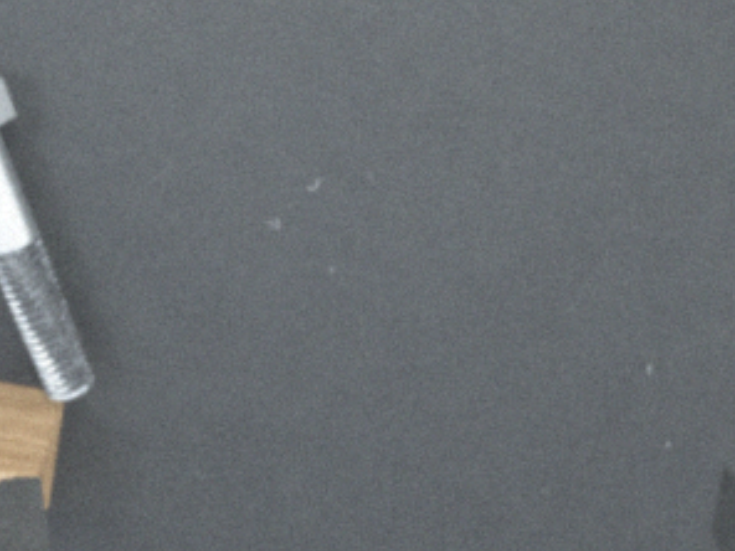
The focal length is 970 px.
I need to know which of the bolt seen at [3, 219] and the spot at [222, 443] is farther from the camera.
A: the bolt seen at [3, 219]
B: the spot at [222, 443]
B
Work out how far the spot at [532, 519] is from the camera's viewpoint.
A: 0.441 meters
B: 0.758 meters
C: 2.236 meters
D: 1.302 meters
A
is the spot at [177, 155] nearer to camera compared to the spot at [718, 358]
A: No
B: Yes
B
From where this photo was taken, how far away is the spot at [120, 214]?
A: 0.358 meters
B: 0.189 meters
A
